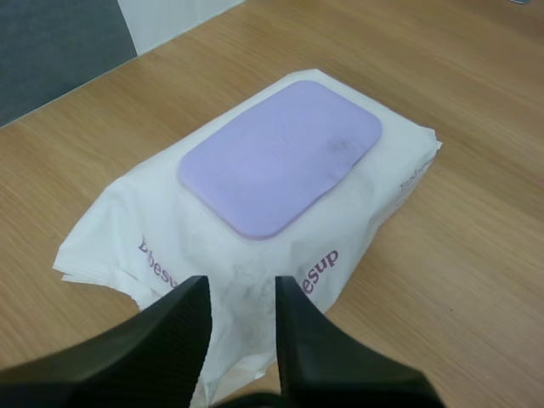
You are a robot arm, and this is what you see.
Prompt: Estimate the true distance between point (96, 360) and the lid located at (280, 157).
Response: 12.9 centimeters

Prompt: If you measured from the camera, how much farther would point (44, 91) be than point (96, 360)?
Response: 21.6 centimeters

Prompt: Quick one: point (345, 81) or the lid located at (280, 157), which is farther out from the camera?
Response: point (345, 81)

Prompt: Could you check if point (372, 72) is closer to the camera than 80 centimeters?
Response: yes

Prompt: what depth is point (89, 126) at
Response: 27.2 centimeters

